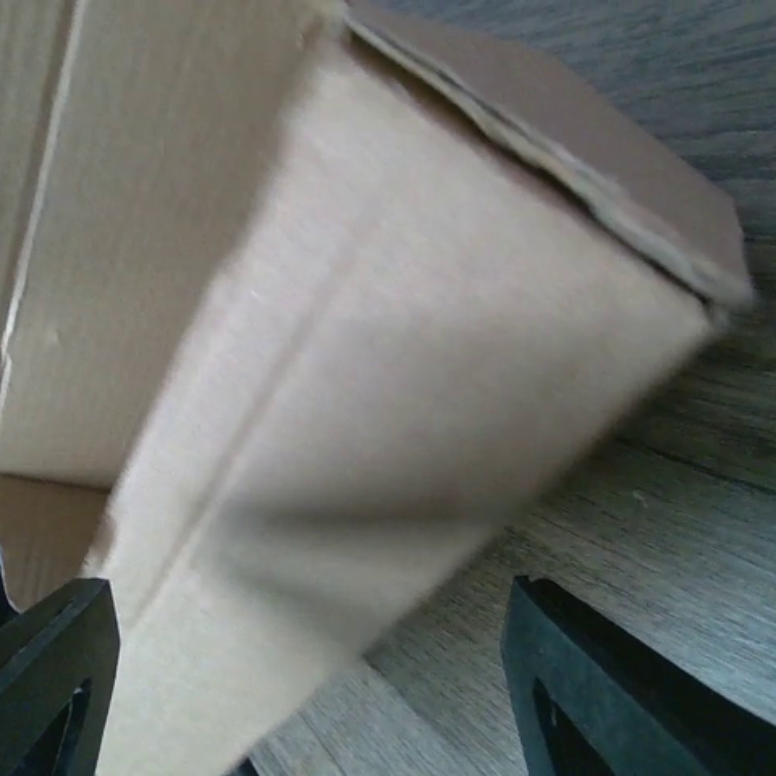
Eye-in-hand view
In my own camera frame, to point at the box at (316,275) I have to go up.
The distance between the lens and the box at (316,275) is 7.4 centimeters.
